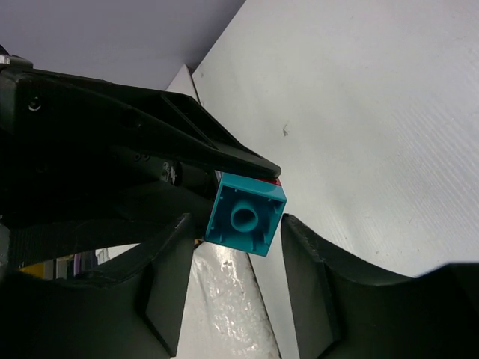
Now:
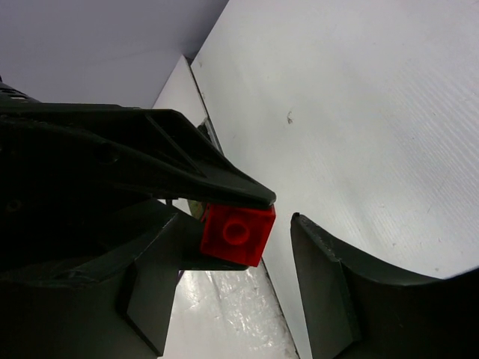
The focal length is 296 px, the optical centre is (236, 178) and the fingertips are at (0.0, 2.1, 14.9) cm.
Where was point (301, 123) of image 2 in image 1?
[297, 136]
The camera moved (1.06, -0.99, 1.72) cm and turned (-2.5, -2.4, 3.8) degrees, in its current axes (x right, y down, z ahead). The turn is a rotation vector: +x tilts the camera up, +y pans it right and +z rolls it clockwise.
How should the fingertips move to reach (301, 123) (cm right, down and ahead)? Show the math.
Match in image 1: (297, 136)
Lens distortion: small
Without the rotation = (297, 136) rotated by (2.5, 2.4, -3.8) degrees = (307, 118)
Parallax in x = 307 - 301 = 6 px, too small to triangulate
Depth by eye ≈ 37.5 cm
Right of the camera = (x - centre x) × depth / focal length = (301 - 236) × 37.5 / 296 = 8.2 cm
Down from the camera = (y - centre y) × depth / focal length = (123 - 178) × 37.5 / 296 = -7.0 cm
Offset = (right, down, depth) - fingertips = (8.2, -7.0, 37.5) - (0.0, 2.1, 14.9) = (8.2, -9.1, 22.6) cm
Between the fingers? no
